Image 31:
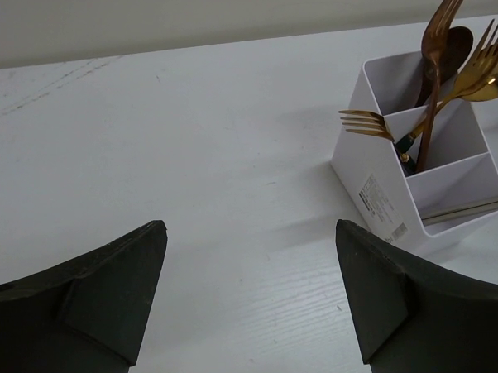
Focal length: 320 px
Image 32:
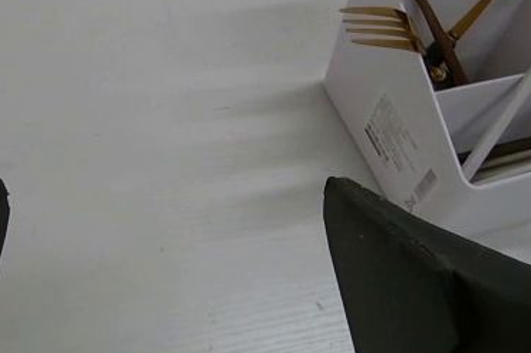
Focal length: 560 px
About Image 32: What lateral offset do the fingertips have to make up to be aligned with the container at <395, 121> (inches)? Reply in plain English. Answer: Laterally, the container at <395, 121> lies away from the gripper tips by 5.1 inches to the right.
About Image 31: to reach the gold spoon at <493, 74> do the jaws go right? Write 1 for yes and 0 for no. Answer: 1
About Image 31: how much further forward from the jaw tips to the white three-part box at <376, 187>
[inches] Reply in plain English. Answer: The approach depth from the fingertips to the white three-part box at <376, 187> is about 4.4 inches.
